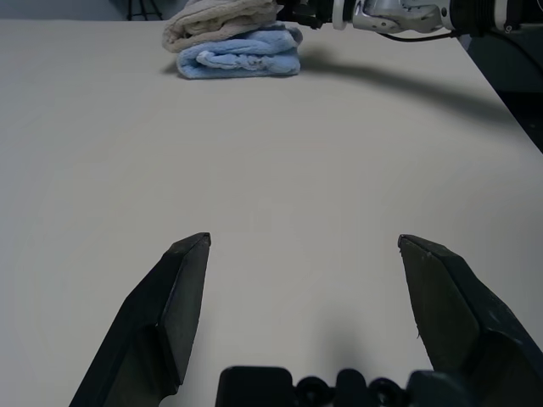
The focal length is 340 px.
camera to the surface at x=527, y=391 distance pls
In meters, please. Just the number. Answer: 0.064
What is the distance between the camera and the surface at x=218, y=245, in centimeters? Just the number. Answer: 23.5
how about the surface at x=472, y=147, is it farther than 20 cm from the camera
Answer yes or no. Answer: yes
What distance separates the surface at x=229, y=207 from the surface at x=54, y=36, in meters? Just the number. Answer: 0.738
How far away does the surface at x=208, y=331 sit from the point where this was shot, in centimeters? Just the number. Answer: 18.7
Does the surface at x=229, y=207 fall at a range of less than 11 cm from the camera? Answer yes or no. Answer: no
